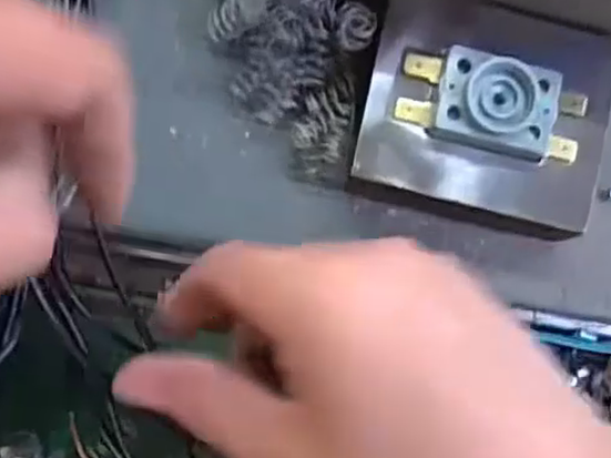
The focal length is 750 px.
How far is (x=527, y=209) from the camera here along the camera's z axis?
0.817ft

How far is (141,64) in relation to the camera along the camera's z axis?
0.270 meters

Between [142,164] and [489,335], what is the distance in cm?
13.7

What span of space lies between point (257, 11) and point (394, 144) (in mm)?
63

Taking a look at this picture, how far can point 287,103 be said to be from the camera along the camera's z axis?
0.866 ft

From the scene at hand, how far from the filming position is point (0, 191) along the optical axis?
0.155 m

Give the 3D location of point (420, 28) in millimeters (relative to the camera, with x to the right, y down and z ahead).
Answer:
(38, -64, 252)

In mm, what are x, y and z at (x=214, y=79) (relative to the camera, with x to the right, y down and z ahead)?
(-30, -50, 273)

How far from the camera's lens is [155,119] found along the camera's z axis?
0.268m

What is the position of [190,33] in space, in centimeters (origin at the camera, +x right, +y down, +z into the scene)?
(-3.8, -6.5, 27.5)

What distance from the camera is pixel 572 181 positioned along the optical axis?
0.814ft

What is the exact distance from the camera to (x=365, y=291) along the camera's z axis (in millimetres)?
183

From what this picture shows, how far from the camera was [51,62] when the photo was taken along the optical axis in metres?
0.163

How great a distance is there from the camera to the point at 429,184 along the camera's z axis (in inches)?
9.68
